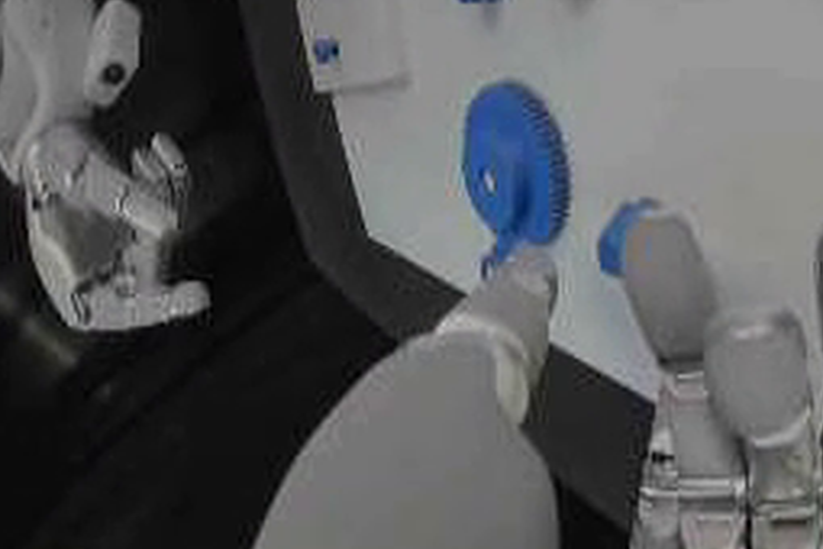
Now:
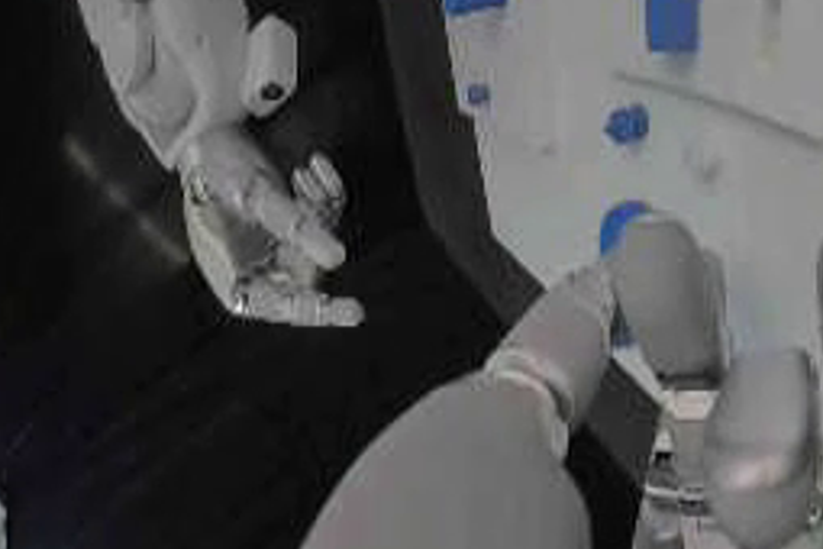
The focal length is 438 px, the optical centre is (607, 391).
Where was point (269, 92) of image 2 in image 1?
[110, 74]
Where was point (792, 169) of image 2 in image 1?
out of view
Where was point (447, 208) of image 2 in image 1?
[323, 228]
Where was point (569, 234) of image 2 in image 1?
[435, 176]
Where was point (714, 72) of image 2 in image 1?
out of view
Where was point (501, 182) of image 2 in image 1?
[365, 157]
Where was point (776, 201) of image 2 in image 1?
out of view
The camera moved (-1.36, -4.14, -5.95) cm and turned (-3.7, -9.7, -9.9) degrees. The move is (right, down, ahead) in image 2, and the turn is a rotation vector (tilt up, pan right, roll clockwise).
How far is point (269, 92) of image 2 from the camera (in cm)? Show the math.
Match in image 1: (110, 74)
Lens distortion: too large to triangulate
Depth by eye ≈ 22.7 cm
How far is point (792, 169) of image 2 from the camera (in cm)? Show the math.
Match in image 1: out of view, so can't triangulate
Depth by eye ≈ 14.4 cm
